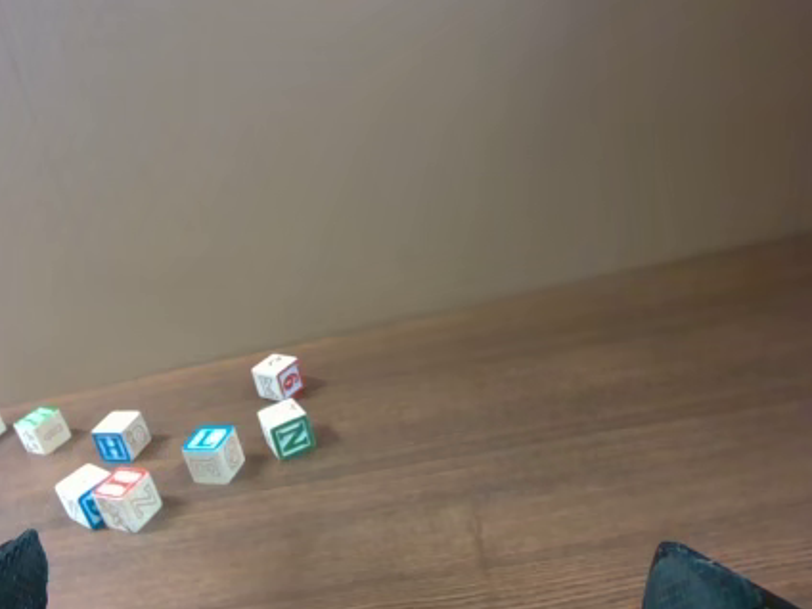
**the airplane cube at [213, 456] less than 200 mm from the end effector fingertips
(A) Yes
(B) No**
(B) No

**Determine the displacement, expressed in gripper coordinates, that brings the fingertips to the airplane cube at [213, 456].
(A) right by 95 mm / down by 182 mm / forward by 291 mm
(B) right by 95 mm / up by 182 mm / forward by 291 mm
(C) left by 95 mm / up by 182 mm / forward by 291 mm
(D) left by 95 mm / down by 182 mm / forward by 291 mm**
(D) left by 95 mm / down by 182 mm / forward by 291 mm

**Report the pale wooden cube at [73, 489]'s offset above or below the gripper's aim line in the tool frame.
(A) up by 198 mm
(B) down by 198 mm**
(B) down by 198 mm

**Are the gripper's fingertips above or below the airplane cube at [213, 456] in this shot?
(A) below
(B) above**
(A) below

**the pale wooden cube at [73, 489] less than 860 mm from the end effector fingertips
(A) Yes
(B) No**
(A) Yes

